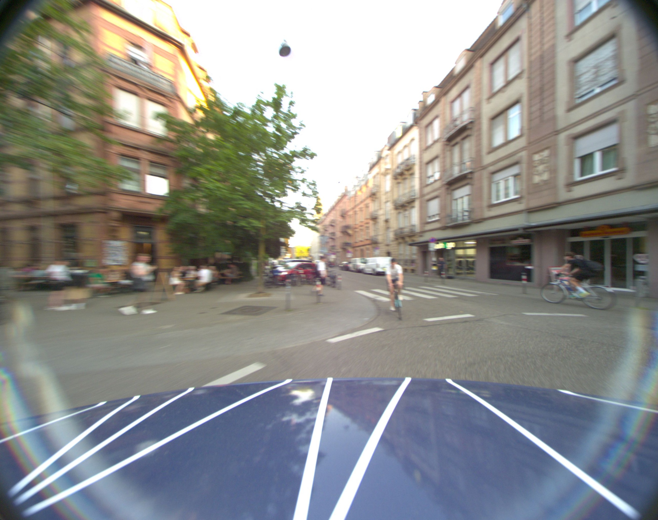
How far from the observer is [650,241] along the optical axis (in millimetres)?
8376

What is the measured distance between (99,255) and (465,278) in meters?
23.2

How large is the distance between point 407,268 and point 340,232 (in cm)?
3228

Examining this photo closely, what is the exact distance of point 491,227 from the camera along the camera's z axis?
1495cm

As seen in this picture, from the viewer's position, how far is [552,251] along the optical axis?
11.5 meters

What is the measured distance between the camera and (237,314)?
24.1 feet

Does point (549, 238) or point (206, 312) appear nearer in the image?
point (206, 312)

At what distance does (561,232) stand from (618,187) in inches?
101

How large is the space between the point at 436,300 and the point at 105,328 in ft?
35.9

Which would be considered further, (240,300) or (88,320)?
(240,300)

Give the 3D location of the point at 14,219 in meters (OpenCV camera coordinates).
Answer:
(-19.40, -2.63, 14.20)

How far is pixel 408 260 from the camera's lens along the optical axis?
25358mm

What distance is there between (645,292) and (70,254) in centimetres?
2819

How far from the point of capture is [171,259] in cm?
1496

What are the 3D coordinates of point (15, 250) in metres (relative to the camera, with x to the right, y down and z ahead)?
(-19.44, -0.72, 14.27)

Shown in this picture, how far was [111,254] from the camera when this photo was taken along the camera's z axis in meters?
13.0

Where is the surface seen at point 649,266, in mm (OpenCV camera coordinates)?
(11614, 144, 8404)

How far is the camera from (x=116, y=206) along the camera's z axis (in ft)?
40.5

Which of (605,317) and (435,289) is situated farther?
(435,289)

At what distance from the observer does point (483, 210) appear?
1551 centimetres

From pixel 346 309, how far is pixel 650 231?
11.4 m

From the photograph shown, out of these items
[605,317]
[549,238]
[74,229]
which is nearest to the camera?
[605,317]

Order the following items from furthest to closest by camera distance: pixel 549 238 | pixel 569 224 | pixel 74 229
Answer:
1. pixel 74 229
2. pixel 549 238
3. pixel 569 224
